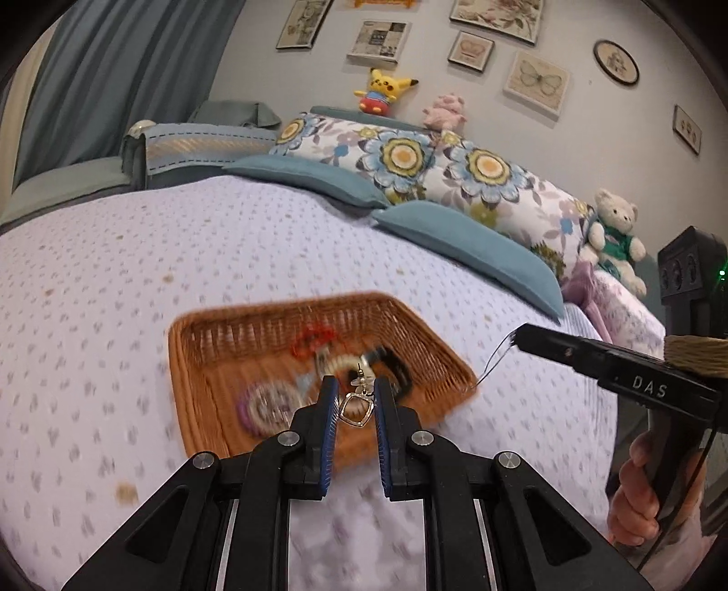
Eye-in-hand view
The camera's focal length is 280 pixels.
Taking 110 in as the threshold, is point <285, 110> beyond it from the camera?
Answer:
No.
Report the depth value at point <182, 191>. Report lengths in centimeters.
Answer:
73.6
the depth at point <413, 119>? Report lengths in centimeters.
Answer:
111.0
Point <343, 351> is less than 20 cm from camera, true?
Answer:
No.
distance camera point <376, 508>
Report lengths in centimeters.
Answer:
20.2
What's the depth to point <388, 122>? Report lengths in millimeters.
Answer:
1040
